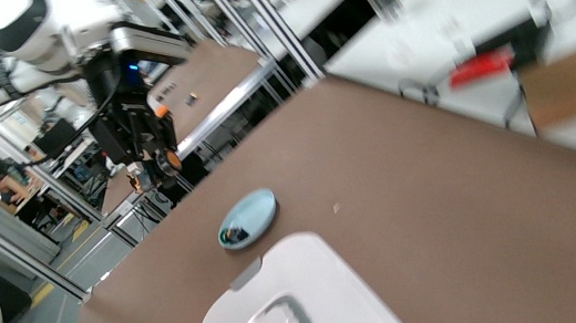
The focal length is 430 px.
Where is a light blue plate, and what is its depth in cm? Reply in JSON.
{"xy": [252, 215], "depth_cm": 109.8}
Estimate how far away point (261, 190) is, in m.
1.151
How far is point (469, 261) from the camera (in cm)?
59.6
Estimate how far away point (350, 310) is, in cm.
47.4
